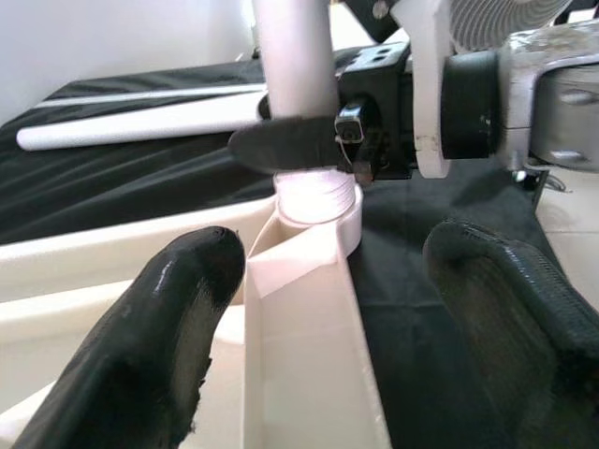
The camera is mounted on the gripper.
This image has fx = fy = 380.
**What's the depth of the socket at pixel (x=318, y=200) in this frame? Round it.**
Approximately 24 centimetres.

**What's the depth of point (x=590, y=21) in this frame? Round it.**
Approximately 14 centimetres.

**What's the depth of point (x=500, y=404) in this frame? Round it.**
Approximately 7 centimetres.

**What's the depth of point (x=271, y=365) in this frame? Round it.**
Approximately 20 centimetres.

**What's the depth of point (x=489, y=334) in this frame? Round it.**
Approximately 7 centimetres.

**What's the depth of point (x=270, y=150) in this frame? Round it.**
Approximately 19 centimetres.

